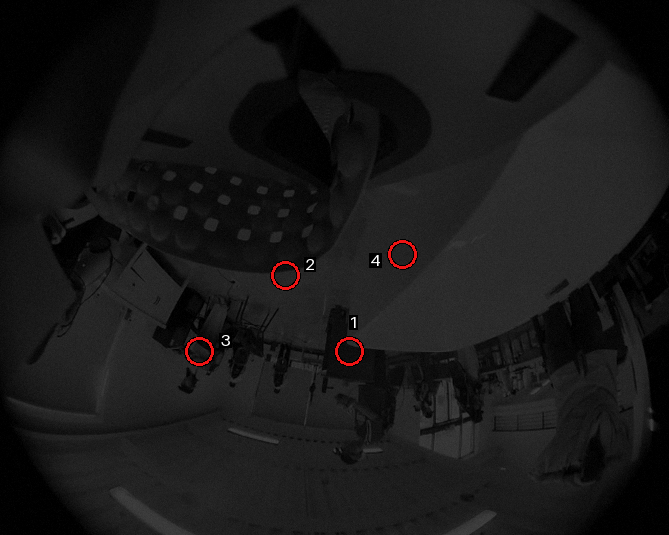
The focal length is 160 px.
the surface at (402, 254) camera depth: 0.35 m
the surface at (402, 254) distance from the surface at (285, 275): 1.21 m
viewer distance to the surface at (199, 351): 1.52 m
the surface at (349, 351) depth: 1.47 m
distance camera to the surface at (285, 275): 1.39 m
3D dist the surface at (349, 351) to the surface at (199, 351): 1.91 m
